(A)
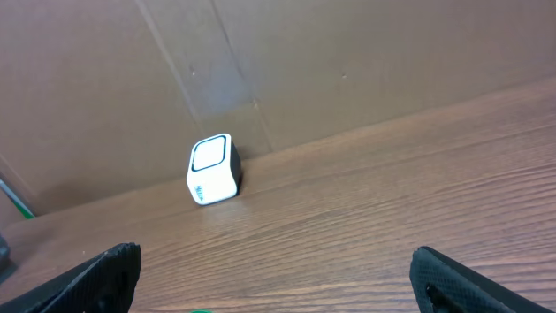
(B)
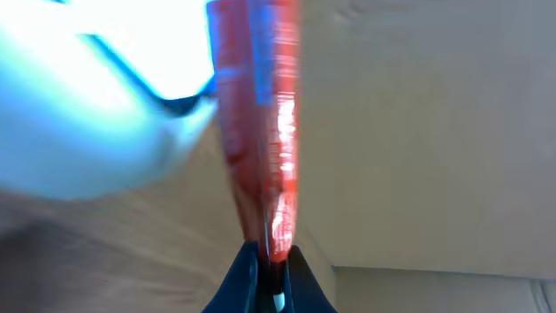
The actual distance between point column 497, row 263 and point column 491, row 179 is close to 15 in.
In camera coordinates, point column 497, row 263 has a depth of 24 in.
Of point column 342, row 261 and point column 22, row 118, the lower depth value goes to point column 22, row 118.
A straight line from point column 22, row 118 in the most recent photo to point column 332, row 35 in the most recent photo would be 8 in long.
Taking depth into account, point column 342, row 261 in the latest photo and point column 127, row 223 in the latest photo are 27 in apart.
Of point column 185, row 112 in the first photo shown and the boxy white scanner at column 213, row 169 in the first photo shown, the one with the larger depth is point column 185, row 112 in the first photo shown.
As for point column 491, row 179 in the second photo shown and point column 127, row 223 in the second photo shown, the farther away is point column 491, row 179 in the second photo shown.
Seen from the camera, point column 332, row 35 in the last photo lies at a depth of 9 in.
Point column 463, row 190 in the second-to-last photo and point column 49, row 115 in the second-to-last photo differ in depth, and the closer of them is point column 463, row 190 in the second-to-last photo.
